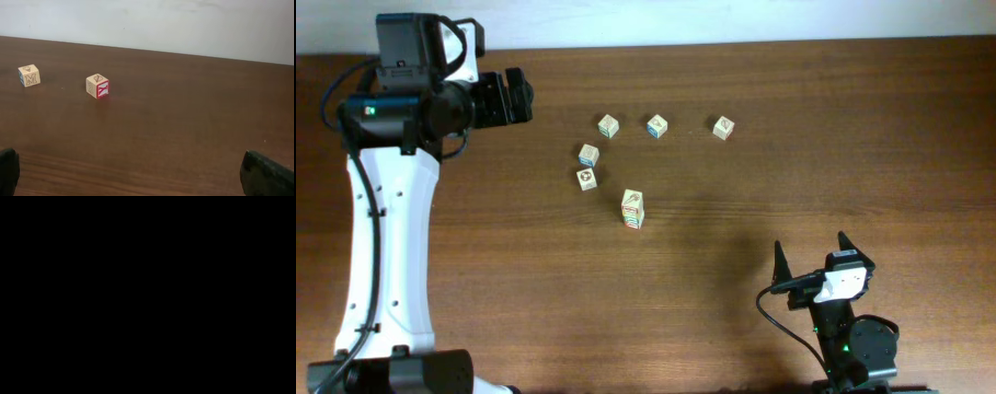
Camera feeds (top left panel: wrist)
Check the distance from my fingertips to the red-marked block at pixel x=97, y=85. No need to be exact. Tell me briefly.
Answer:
The red-marked block at pixel x=97, y=85 sits 32 centimeters from the gripper's fingertips.
